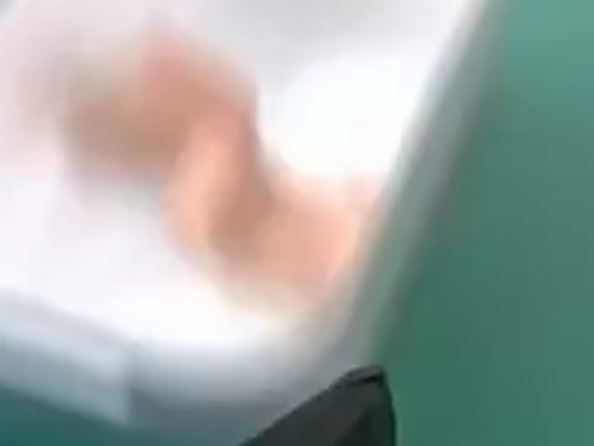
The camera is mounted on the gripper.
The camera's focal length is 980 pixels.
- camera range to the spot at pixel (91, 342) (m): 0.205
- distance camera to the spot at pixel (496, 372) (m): 0.276
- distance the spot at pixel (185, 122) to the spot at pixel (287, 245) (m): 0.053
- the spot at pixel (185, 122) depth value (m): 0.322
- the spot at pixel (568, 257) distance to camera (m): 0.296
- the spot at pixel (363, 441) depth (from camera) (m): 0.090
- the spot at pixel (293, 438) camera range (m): 0.088
